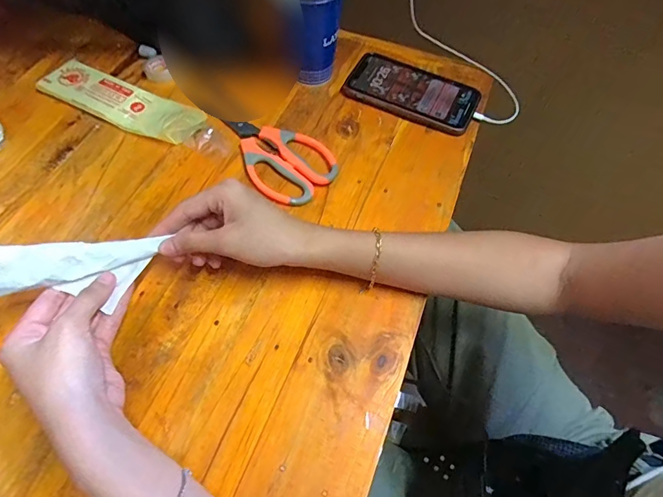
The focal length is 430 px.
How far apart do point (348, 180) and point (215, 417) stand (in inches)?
9.94

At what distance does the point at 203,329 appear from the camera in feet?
1.200

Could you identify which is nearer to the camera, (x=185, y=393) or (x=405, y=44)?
(x=185, y=393)

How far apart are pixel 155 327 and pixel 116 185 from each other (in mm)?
162

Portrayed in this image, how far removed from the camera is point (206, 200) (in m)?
0.349

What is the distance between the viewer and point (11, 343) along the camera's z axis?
0.298 m

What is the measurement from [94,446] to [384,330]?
217mm

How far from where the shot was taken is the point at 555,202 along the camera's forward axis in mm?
588

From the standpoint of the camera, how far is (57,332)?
0.293m

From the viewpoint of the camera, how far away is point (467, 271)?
0.348 meters

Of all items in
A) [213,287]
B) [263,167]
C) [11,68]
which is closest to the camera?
[213,287]

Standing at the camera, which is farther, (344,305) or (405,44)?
(405,44)

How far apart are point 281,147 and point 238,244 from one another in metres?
0.156

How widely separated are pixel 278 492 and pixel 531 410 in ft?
1.014

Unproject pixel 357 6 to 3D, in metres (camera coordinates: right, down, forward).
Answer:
(0.035, -0.312, 0.555)

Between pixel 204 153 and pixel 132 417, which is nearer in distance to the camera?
pixel 132 417

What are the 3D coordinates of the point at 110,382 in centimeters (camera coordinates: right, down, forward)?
(-14.8, 9.1, 30.0)

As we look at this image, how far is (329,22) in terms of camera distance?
1.458 ft

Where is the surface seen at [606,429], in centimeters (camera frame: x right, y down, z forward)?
(30.9, 20.3, 46.6)

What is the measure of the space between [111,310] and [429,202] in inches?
11.77

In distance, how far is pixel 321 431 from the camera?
32.4 centimetres

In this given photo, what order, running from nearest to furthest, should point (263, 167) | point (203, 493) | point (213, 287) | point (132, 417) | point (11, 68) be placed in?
point (203, 493) → point (132, 417) → point (213, 287) → point (263, 167) → point (11, 68)

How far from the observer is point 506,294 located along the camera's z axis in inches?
13.78
